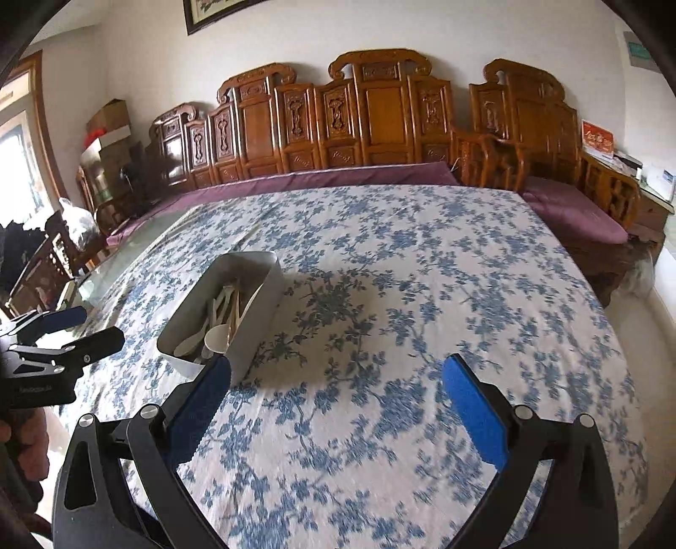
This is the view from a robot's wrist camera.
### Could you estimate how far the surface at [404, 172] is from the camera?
1.071 meters or so.

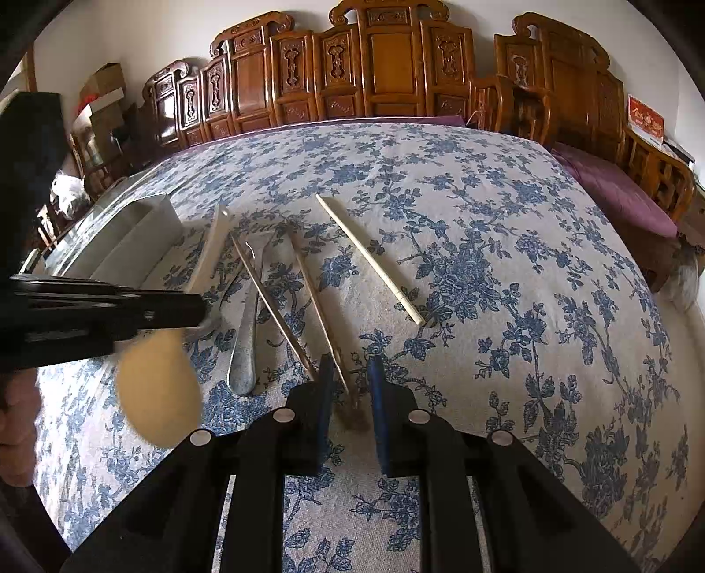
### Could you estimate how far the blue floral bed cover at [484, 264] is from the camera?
0.195 meters or so.

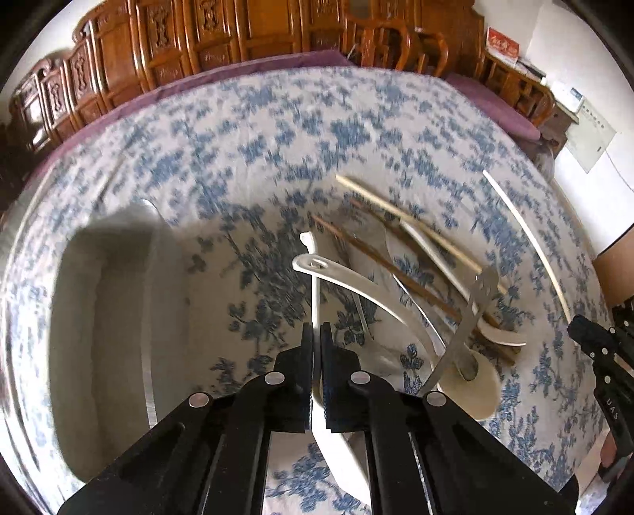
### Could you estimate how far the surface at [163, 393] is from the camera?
0.102 meters or so.

